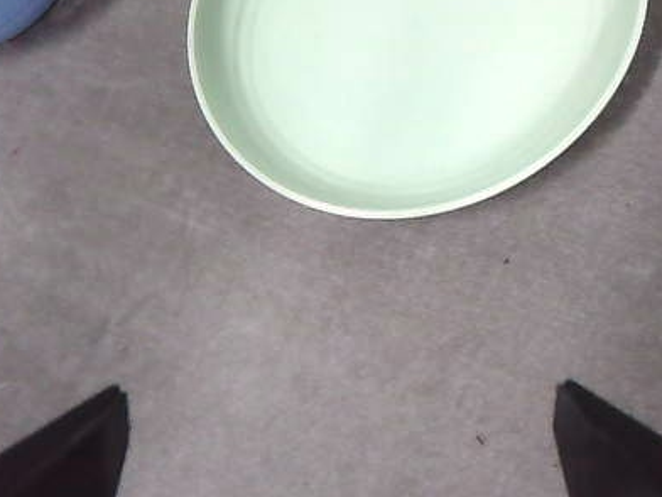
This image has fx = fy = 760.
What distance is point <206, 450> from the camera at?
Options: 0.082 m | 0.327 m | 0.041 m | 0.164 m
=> 0.327 m
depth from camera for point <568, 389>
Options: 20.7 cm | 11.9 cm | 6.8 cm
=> 11.9 cm
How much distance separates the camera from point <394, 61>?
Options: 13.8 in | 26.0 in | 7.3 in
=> 13.8 in
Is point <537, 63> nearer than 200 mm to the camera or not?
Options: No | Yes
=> No
